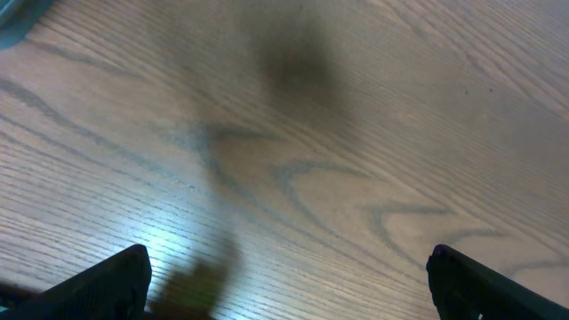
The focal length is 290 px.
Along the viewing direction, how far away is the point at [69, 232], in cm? 24.2 centimeters
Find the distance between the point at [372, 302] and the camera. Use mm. 302 millimeters
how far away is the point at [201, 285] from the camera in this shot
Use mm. 264 millimeters
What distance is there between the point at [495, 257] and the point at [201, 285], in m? 0.337 meters
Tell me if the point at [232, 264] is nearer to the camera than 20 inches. yes
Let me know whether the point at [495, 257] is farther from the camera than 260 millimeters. yes
